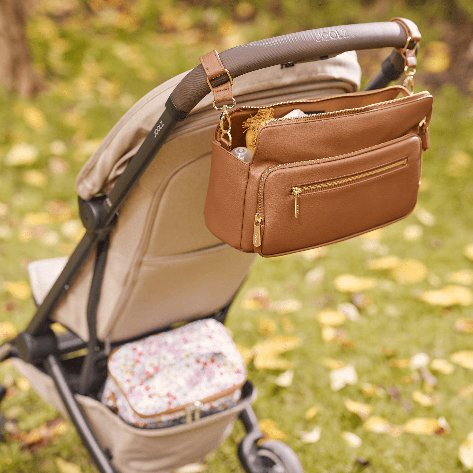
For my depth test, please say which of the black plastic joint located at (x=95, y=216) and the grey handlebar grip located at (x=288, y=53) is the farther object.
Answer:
The black plastic joint
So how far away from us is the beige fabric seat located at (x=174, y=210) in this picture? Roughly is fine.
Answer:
119 cm
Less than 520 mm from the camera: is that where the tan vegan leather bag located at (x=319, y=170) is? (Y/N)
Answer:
N
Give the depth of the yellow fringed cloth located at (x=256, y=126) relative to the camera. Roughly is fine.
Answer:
105 cm
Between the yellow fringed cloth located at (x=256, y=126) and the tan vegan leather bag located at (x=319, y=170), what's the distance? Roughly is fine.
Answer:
11 cm
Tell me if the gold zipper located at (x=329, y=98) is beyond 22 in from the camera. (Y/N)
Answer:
Y
